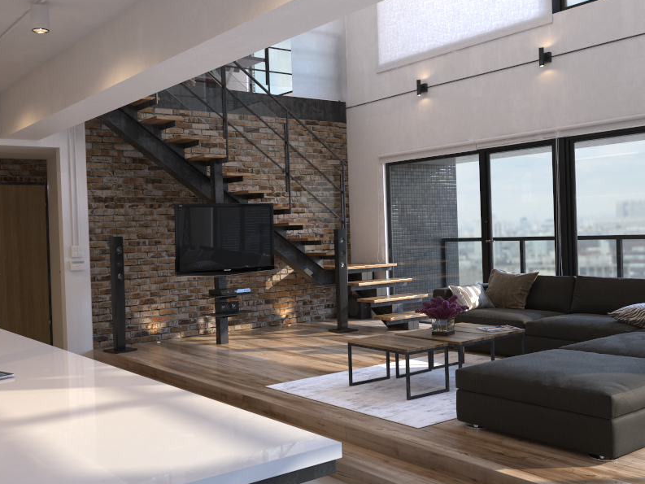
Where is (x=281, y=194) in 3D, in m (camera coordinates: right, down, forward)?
(-0.52, -0.61, 9.25)

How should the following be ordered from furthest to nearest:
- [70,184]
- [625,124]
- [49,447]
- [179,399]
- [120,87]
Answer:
1. [70,184]
2. [625,124]
3. [120,87]
4. [179,399]
5. [49,447]

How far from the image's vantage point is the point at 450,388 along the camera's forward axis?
208 inches

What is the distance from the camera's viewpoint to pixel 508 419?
3991 mm

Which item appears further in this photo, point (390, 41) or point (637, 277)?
point (390, 41)

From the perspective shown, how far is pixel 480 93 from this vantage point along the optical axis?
8.11 m

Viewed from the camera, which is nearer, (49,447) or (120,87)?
(49,447)

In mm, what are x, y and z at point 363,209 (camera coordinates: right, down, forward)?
(546, -438, 9725)

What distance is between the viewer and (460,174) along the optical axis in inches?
333

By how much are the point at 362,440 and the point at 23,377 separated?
2.29m

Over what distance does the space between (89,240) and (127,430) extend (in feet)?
20.6

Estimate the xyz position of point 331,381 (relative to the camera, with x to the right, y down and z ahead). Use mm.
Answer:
(69, 1092, 5633)

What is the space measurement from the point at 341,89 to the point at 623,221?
4.32 m

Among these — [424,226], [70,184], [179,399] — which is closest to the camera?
[179,399]

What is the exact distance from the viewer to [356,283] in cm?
854

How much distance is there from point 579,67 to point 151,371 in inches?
198

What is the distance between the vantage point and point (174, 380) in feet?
20.3

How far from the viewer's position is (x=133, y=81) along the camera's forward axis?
4.77 m

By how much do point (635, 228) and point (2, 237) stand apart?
7.15 meters

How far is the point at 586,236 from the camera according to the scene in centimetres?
724

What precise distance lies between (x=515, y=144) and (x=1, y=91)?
17.4 ft

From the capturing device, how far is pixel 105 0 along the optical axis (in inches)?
176

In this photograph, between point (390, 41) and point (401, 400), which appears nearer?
point (401, 400)
